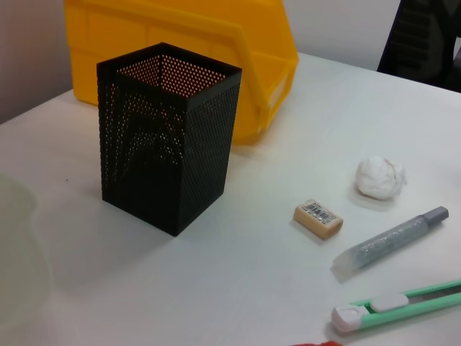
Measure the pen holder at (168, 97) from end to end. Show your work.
Actual size ≈ 13.3 cm
Edge pixels: (146, 220), (173, 46)
Size in the image = √((173 - 146)² + (220 - 46)²) = 176 px
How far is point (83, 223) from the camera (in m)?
0.319
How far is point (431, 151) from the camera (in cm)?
48.7
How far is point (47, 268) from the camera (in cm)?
28.0
